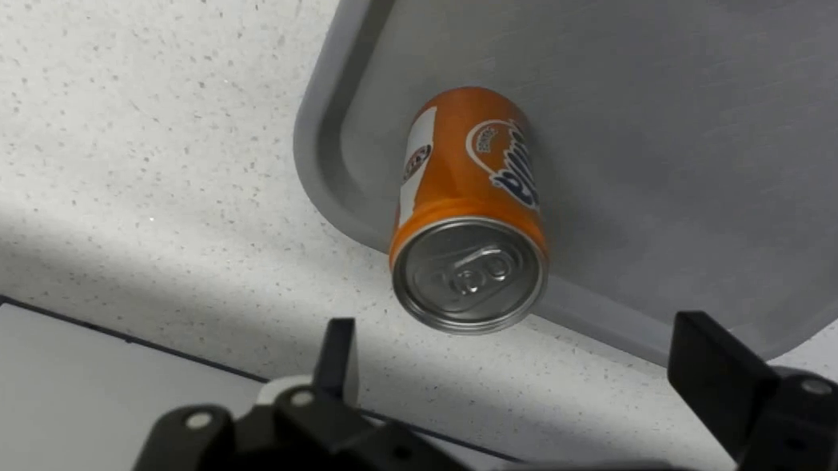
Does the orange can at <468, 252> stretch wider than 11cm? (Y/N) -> N
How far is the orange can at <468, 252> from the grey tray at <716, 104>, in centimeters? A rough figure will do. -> 15cm
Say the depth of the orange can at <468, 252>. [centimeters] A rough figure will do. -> 20cm
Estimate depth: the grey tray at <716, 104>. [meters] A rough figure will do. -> 0.26m
